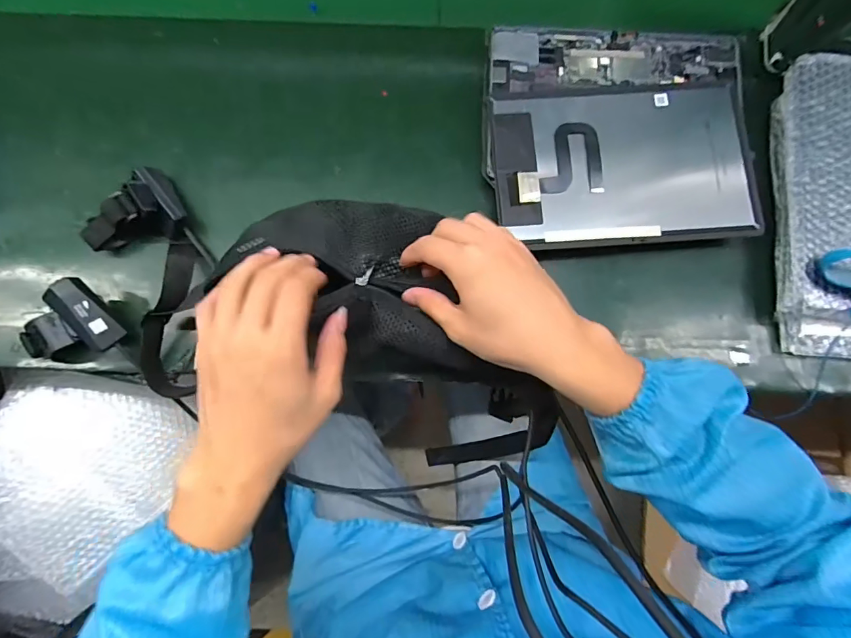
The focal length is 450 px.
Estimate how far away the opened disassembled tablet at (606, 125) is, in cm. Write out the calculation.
Endpoints: (484, 152), (753, 153)
Real size ≈ 26.4 cm
Apparent size = sqrt((753 - 484)^2 + (153 - 152)^2) = 269 px
Depth = focal length * real size / apparent size = 450 * 26.4 / 269 = 44.2 cm
